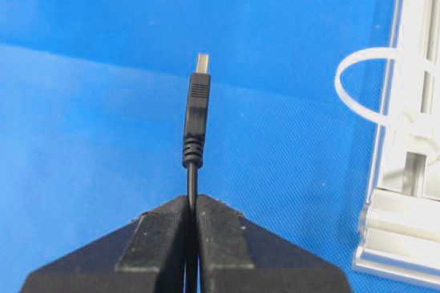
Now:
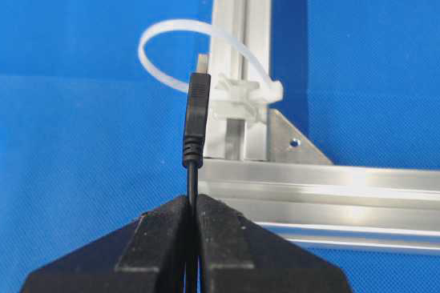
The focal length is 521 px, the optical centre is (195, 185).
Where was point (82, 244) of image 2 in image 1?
hidden
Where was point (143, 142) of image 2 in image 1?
[304, 160]
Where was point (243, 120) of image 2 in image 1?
[423, 156]
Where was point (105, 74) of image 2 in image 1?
[271, 88]
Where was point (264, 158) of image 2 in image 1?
out of view
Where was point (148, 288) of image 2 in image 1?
on the gripper
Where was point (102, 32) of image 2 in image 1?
[271, 45]
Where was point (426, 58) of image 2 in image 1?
out of view
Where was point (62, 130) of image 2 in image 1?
[224, 138]
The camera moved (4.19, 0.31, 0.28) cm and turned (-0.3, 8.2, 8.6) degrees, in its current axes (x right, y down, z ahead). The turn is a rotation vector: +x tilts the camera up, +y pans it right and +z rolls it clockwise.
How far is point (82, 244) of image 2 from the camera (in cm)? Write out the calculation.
Match in image 1: hidden, so can't triangulate
Estimated depth ≈ 24.8 cm
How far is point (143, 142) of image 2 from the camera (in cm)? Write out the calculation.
Match in image 1: (304, 160)
Lens distortion: small
With the camera's turn undone = (304, 160) rotated by (0.3, -8.2, -8.6) degrees = (223, 148)
Parallax in x = 223 − 143 = 80 px
Pixels from centre = 223 − 195 = 28 px
Depth = (focal length × move right − pixels from centre × move ahead) ÷ parallax = (521 × 4.19 − 28 × 0.28) ÷ 80 = (2182.99 − 7.84) ÷ 80 = 2175.15 ÷ 80 = 27.2 cm
